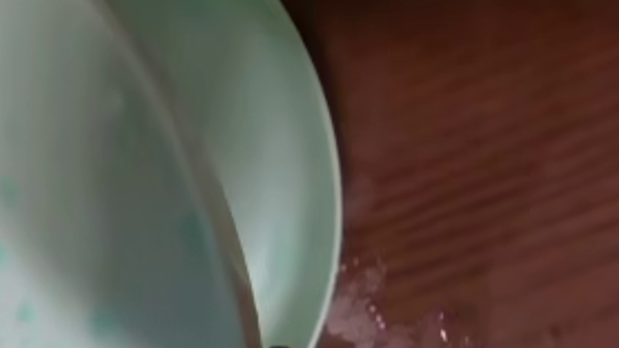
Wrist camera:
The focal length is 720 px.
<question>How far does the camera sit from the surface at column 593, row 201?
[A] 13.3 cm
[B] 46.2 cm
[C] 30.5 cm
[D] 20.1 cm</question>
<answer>D</answer>
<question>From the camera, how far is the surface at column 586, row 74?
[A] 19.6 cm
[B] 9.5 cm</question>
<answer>A</answer>
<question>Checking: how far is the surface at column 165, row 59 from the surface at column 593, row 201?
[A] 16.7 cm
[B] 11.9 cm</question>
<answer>B</answer>
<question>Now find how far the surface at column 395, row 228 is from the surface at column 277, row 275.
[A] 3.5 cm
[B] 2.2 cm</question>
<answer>A</answer>
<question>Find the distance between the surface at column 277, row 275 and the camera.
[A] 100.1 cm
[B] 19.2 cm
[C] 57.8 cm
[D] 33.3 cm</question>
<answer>B</answer>
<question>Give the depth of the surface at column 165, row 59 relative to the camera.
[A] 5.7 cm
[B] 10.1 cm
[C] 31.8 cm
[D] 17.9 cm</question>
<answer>D</answer>
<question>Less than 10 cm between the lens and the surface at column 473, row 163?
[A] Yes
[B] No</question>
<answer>B</answer>
